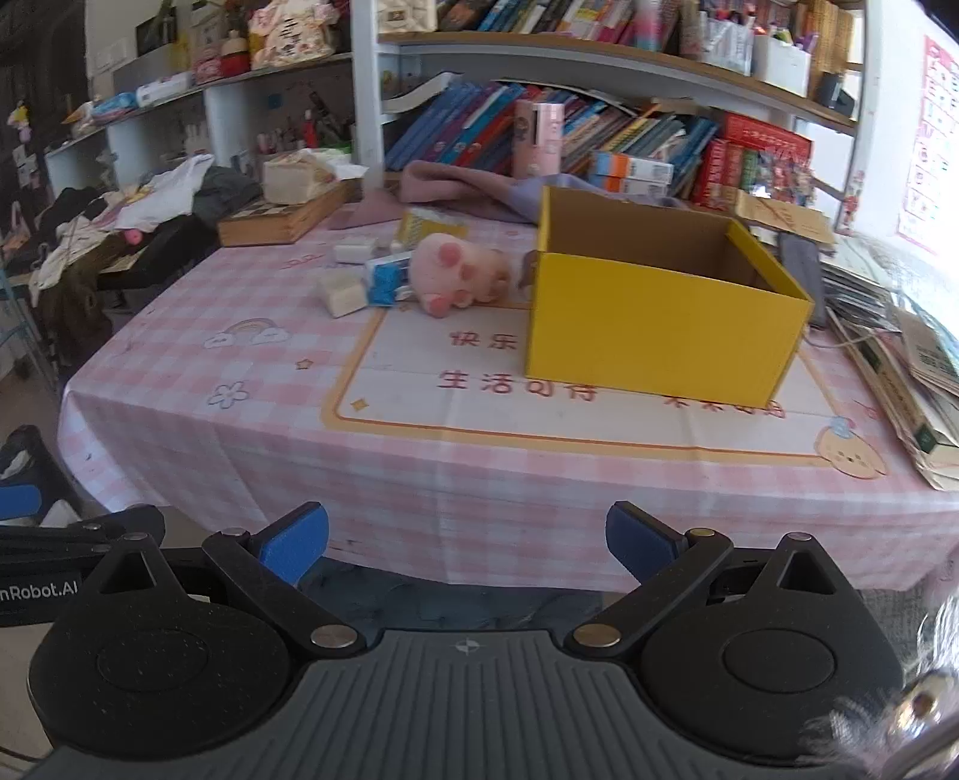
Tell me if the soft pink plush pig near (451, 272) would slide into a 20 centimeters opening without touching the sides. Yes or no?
yes
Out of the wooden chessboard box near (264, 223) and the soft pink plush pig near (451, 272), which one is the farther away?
the wooden chessboard box
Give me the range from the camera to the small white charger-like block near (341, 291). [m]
0.449 meters
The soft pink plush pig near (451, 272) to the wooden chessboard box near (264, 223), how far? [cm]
38.2 centimeters
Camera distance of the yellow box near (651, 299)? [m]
0.312 meters
